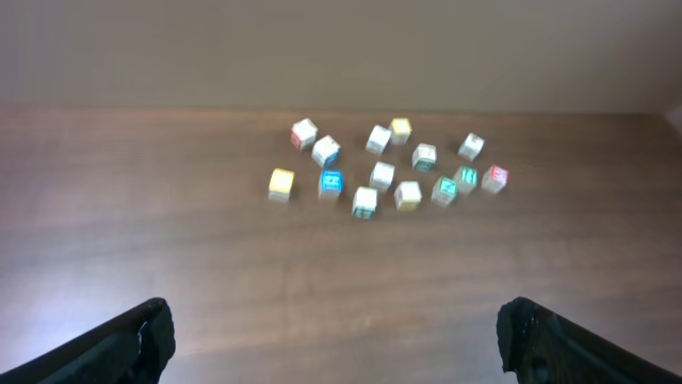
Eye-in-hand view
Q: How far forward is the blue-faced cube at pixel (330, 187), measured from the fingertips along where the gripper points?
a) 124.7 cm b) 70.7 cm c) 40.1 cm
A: c
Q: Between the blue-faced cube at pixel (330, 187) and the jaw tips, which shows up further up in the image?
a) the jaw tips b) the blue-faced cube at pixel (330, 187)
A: b
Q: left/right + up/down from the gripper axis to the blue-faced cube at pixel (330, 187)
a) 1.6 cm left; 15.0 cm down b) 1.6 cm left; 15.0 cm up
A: a
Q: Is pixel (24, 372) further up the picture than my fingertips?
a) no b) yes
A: a
